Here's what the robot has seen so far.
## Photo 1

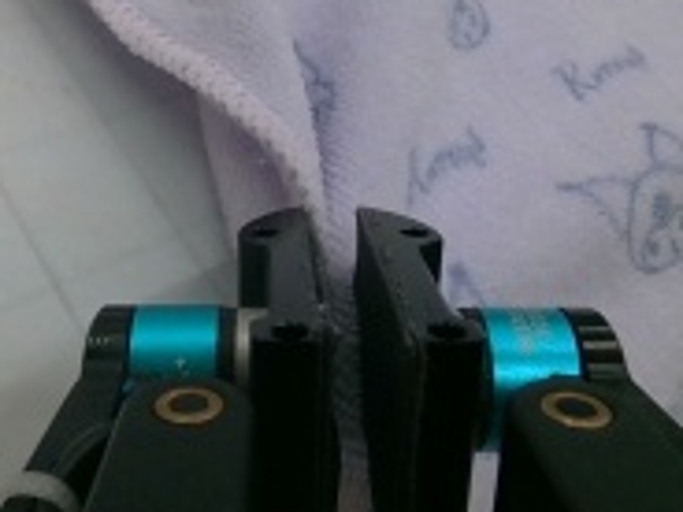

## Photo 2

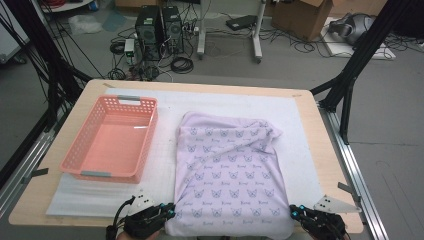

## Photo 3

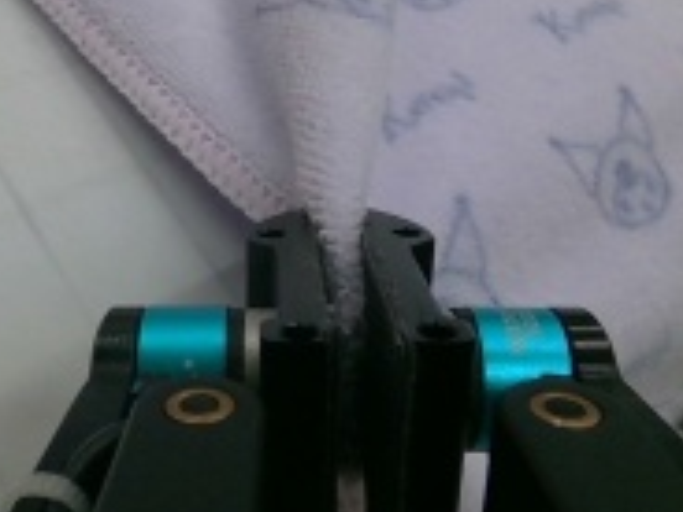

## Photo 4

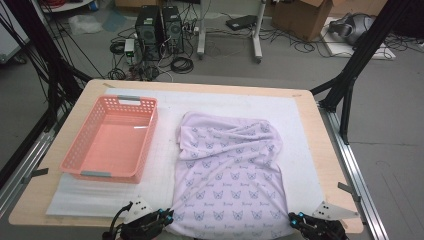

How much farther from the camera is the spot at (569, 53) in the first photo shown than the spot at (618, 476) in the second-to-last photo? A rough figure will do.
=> 12 centimeters
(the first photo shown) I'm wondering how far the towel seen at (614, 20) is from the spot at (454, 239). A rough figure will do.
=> 9 centimeters
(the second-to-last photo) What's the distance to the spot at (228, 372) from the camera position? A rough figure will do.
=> 8 centimeters
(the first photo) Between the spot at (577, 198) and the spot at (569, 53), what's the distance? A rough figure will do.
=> 5 centimeters
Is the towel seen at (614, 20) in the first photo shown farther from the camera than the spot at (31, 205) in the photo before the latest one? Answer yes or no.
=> yes
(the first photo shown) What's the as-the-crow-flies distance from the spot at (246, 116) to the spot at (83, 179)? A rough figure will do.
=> 3 centimeters
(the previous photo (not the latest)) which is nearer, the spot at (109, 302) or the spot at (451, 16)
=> the spot at (109, 302)
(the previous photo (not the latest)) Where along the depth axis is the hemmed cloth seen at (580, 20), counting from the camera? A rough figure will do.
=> 18 centimeters
